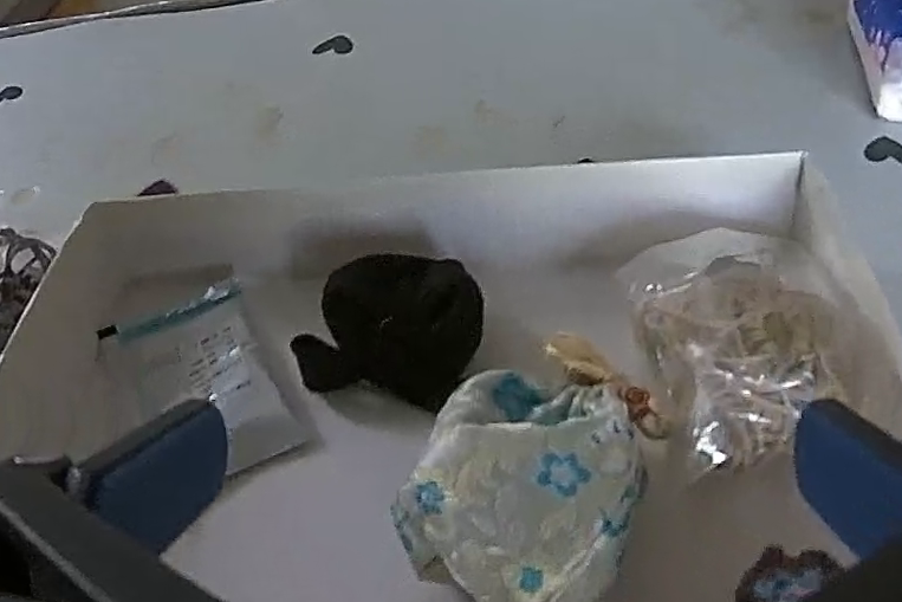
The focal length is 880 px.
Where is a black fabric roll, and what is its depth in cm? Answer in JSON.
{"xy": [400, 316], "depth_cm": 31.9}
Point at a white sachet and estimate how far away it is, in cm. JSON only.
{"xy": [216, 375], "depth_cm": 33.4}
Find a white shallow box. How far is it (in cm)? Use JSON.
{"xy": [453, 188], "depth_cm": 36.4}
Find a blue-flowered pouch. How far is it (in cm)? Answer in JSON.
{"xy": [524, 493], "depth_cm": 23.6}
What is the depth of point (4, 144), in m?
0.518
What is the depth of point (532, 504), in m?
0.234
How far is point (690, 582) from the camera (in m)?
0.257
